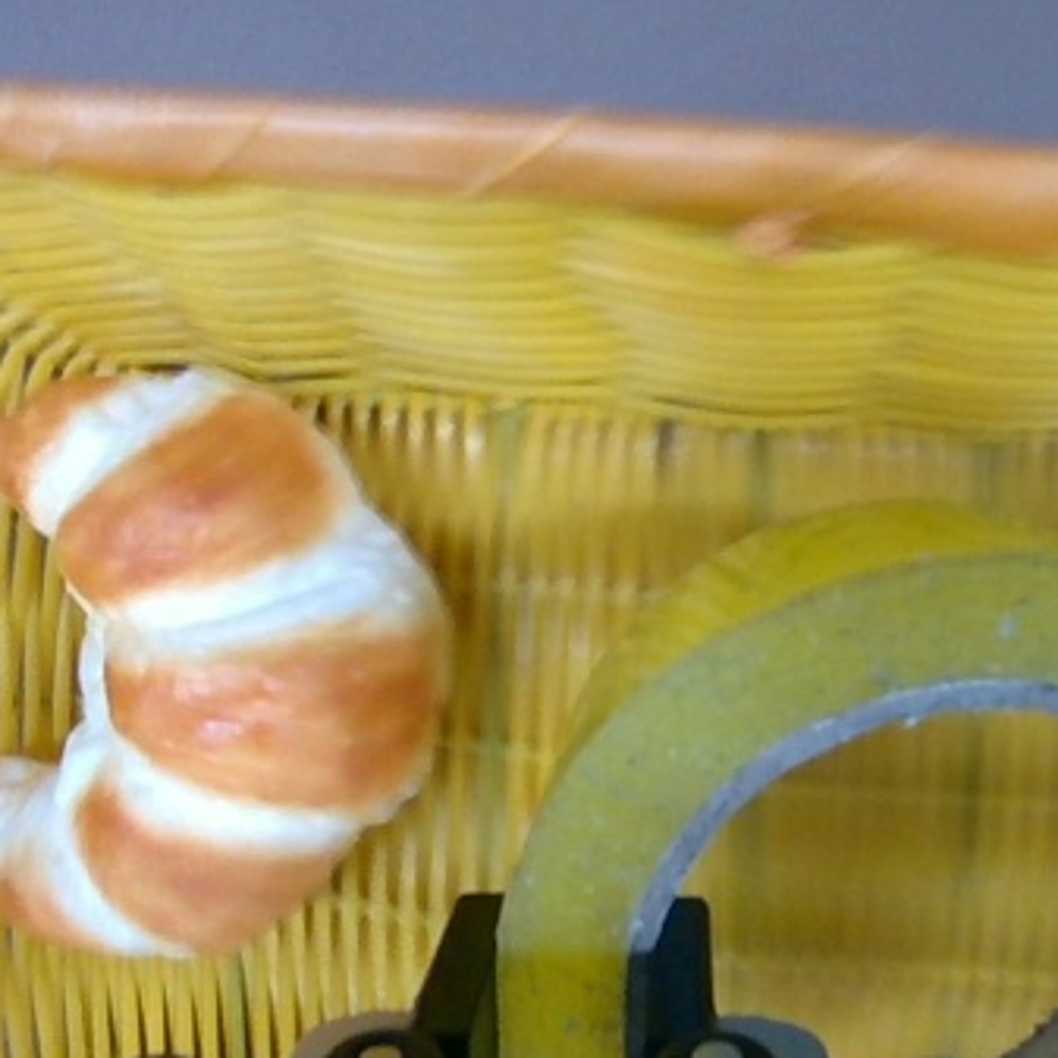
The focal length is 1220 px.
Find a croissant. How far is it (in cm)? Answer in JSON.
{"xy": [262, 654], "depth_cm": 18.1}
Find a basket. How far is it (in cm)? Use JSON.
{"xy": [591, 340], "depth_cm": 20.3}
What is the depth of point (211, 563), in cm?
18.2
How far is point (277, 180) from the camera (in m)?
0.166
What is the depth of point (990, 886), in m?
0.233
